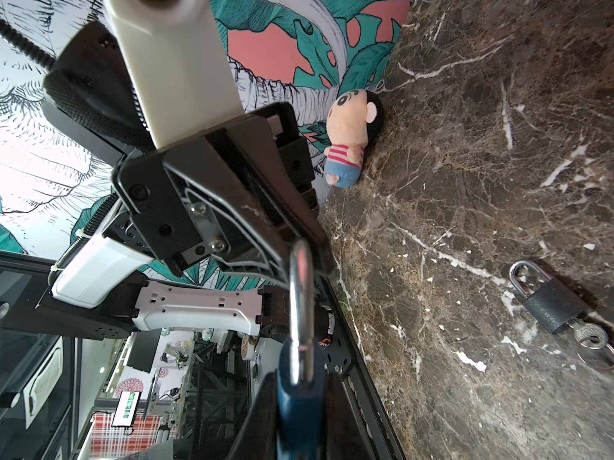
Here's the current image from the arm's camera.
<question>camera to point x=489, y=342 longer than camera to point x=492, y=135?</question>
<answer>no</answer>
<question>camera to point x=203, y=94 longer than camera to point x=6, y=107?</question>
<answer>no</answer>
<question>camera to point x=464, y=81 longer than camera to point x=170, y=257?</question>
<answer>yes</answer>
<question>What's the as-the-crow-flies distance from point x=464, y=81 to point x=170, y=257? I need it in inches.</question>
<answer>around 16.3 inches</answer>
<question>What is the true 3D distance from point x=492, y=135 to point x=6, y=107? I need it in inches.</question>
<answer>around 32.3 inches</answer>
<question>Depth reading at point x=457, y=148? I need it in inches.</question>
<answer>around 13.5 inches</answer>
